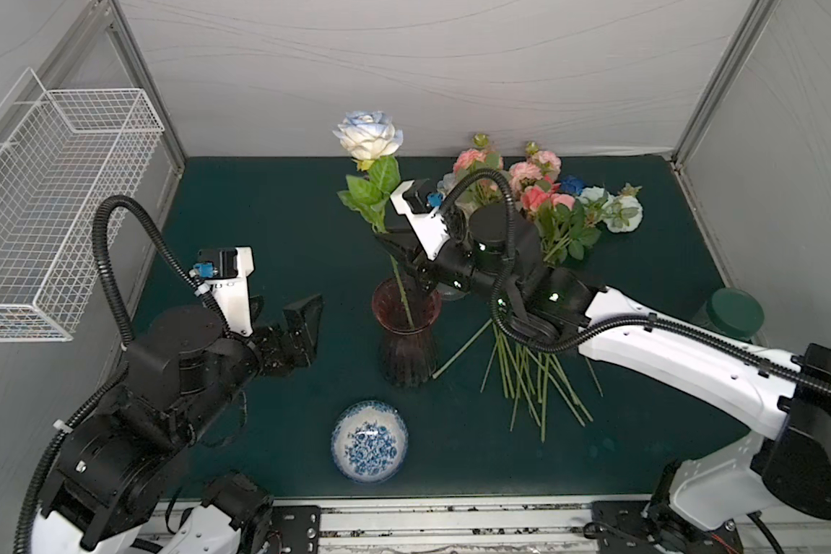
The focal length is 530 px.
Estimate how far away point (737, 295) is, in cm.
88.8
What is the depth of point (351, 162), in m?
0.630
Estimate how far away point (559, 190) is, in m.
1.122
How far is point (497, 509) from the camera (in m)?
0.783
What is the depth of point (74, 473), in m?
0.409
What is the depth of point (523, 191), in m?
1.093
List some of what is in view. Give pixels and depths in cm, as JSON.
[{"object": "blue white porcelain bowl", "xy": [369, 440], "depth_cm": 82.9}]
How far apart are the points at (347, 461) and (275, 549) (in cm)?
14.4
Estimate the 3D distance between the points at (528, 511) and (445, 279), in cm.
42.3
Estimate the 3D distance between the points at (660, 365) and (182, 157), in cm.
112.3
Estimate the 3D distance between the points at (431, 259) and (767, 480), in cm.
37.9
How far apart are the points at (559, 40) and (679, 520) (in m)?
0.806
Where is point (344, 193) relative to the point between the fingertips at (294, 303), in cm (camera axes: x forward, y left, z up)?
2.3, -5.8, 13.5
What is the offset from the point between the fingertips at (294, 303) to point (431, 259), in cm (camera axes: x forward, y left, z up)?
-1.7, -16.6, 5.5
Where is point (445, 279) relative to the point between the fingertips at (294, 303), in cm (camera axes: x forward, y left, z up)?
-2.3, -18.3, 3.2
